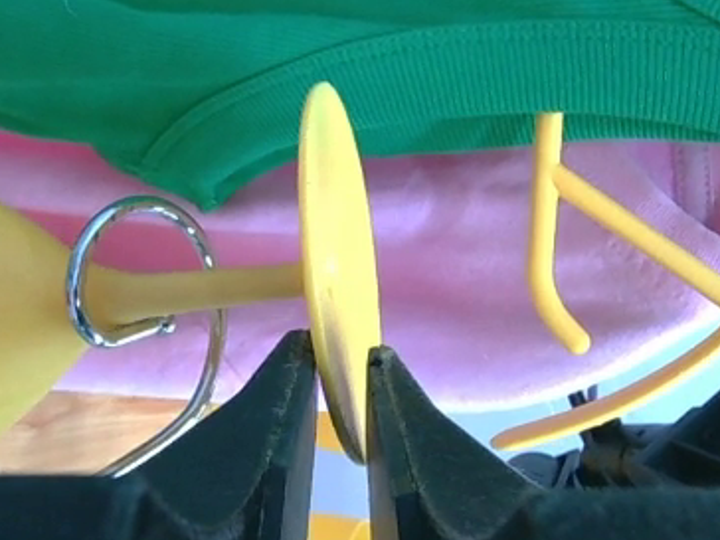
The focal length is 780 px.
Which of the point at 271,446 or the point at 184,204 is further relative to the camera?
the point at 184,204

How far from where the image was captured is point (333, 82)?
0.199 metres

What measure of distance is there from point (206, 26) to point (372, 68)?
0.146 ft

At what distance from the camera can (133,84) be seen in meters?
0.211

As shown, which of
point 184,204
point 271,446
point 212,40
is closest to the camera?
point 271,446

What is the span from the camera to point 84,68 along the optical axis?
8.20 inches

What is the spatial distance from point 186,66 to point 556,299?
0.373 ft

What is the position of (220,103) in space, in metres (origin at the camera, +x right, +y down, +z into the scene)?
(-0.038, -0.046, 0.211)

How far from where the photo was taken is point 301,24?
0.648ft

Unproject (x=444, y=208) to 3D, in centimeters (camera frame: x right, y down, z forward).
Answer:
(2.5, -1.8, 23.2)

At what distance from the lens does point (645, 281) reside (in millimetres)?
212

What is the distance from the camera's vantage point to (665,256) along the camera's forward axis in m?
0.188

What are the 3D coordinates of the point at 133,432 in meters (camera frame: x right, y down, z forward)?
(-0.202, 0.145, 0.686)

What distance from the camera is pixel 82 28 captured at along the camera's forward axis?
0.202 meters

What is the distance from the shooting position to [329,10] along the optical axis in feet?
0.673

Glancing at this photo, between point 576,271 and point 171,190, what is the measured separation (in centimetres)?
12.9

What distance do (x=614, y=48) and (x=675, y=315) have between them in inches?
2.92

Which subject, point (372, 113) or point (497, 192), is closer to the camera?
point (372, 113)

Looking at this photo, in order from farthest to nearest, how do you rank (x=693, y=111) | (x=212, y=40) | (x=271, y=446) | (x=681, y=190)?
(x=681, y=190)
(x=212, y=40)
(x=693, y=111)
(x=271, y=446)

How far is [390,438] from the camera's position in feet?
0.315

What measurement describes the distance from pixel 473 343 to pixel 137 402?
20.51 inches

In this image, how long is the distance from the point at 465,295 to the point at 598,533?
0.681 feet

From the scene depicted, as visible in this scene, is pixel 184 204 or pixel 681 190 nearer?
pixel 681 190
